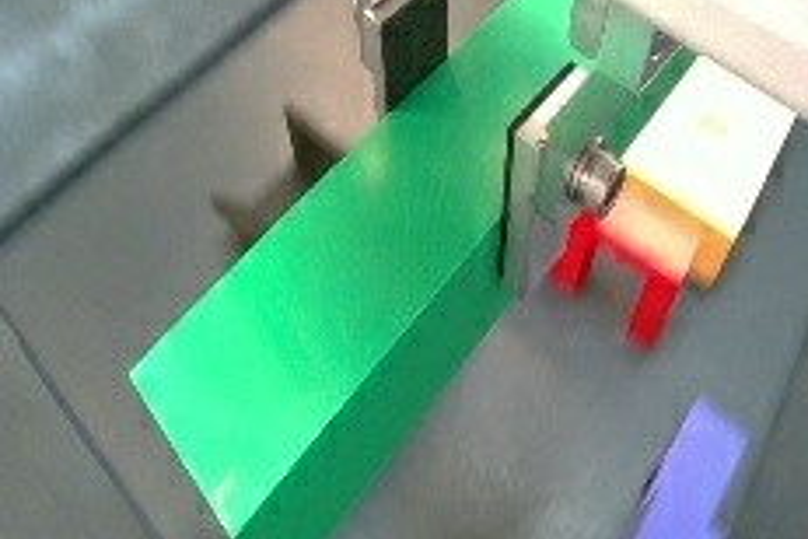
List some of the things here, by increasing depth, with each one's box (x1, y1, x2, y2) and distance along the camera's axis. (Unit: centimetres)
1. red block: [549, 196, 700, 350]; 35.4 cm
2. yellow block: [623, 56, 794, 287]; 40.1 cm

